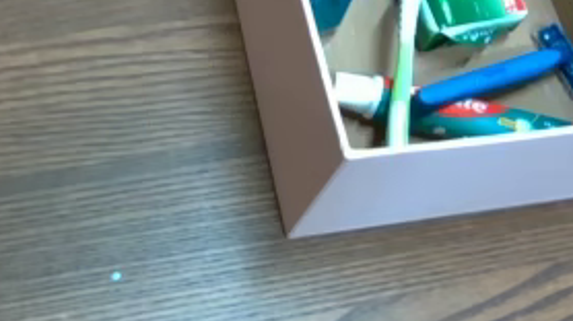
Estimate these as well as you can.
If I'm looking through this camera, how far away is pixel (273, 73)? 0.301 meters
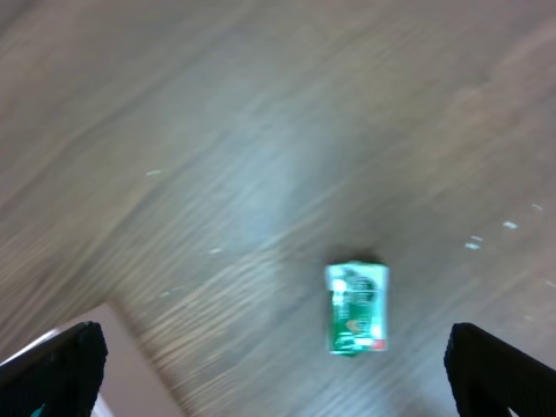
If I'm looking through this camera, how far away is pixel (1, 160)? 0.425 meters
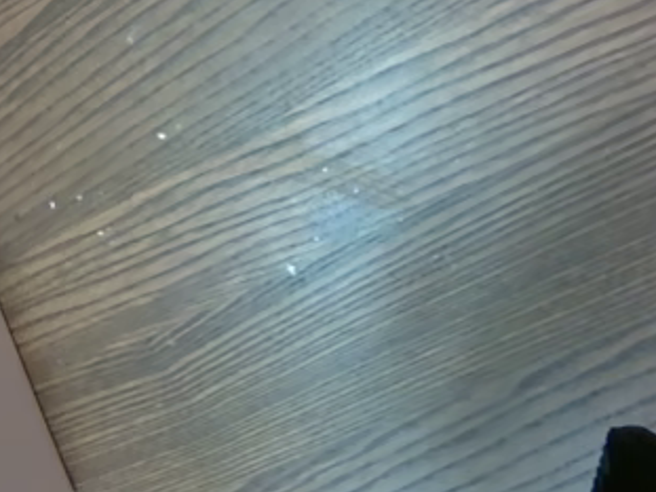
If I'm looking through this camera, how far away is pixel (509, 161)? 0.331 meters
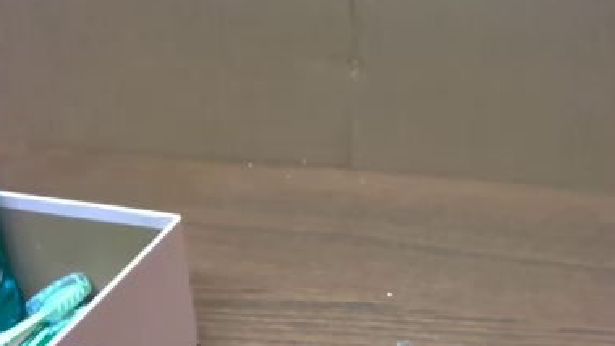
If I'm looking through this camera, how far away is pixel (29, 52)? 0.676 meters
